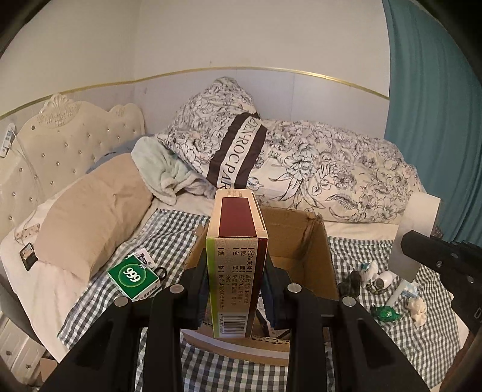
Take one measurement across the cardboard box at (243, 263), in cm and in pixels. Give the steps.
Physical size ≈ 2.8 cm
Edge pixels: (207, 263), (264, 263)
Size in pixels = 264 - 207 = 57 px
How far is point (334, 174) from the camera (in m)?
0.56
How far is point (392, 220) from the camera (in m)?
0.54
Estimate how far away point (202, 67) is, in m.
1.06
